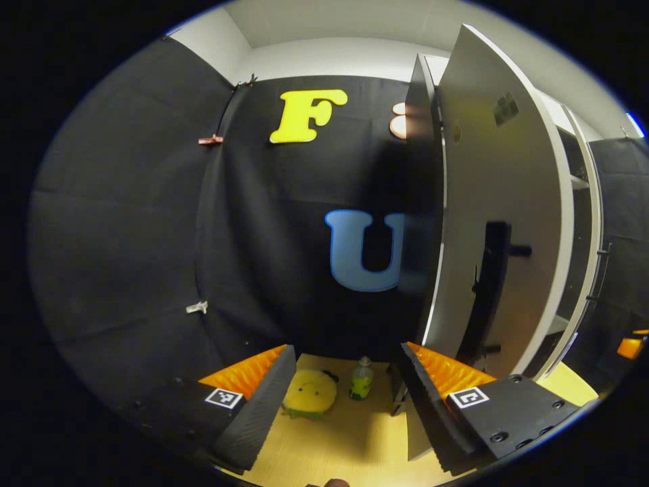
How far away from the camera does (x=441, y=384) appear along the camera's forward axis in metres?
0.07

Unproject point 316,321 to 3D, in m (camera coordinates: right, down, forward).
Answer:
(-0.034, 0.330, 0.758)

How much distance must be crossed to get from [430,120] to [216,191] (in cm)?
75.8

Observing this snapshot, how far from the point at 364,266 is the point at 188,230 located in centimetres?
64.6

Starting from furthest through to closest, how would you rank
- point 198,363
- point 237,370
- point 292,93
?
point 292,93 > point 198,363 > point 237,370

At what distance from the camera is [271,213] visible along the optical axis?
746mm

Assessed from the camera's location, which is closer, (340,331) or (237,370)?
(237,370)

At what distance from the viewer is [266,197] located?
2.438 ft

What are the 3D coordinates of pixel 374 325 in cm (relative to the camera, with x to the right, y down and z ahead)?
(17.8, 34.1, 71.9)

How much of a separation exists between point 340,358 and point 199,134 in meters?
1.14

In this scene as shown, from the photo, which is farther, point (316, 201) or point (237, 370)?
point (316, 201)

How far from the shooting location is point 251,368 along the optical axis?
10.4 cm

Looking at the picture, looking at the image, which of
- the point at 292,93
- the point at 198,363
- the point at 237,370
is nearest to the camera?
the point at 237,370

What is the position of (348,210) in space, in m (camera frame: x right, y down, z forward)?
(0.079, -0.125, 0.710)

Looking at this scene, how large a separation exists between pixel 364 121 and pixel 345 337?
0.93 metres

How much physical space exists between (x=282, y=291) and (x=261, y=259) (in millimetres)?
155

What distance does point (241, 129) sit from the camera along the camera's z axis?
0.74 metres

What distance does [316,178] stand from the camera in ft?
2.37

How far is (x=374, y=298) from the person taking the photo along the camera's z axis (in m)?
0.71

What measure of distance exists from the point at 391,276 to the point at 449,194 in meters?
0.44

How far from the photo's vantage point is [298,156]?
72.9 centimetres

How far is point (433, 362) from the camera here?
0.329 ft
